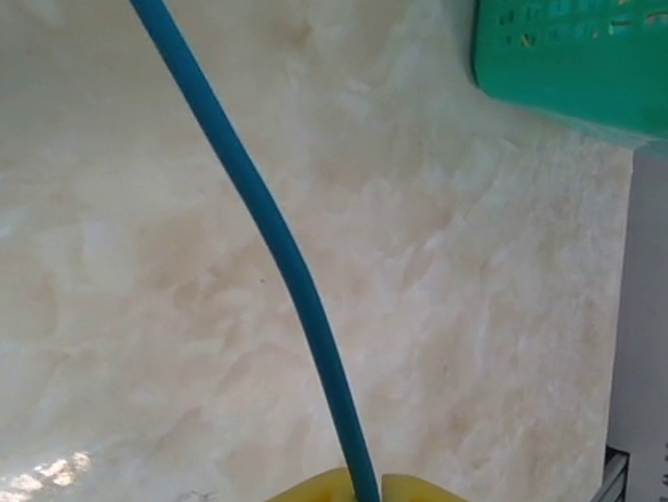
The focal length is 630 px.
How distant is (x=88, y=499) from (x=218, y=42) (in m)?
0.132

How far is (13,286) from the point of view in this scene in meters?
0.151

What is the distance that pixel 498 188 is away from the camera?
1.079ft

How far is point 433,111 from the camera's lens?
10.75 inches

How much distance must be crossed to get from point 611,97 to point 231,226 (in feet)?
0.488

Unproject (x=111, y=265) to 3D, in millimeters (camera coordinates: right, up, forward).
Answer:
(-58, -4, 169)

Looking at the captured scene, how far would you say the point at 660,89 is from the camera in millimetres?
211

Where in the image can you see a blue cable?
(250, 199)

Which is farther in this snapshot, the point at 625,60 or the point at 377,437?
the point at 377,437

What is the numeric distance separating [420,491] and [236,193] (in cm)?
13.1

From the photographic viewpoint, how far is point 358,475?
81mm

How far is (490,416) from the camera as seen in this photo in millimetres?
358

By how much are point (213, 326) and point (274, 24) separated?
0.096 m

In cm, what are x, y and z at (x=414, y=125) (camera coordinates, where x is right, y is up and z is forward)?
(3.4, 5.2, 26.4)

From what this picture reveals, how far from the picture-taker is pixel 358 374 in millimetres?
256

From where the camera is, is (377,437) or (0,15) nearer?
(0,15)

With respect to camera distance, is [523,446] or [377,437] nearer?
[377,437]

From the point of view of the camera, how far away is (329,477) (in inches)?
3.47
